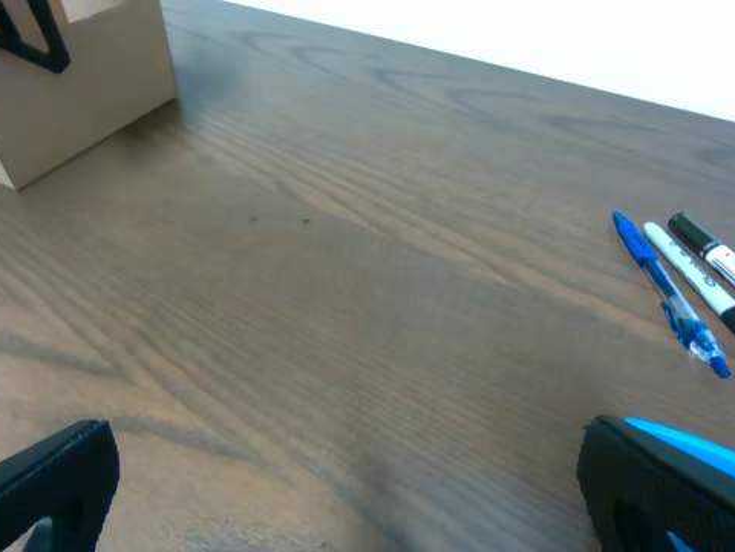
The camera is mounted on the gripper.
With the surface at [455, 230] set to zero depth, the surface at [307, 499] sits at -5.6 inches.
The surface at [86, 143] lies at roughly 16.2 inches from the camera.
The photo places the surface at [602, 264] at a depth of 13.7 inches.
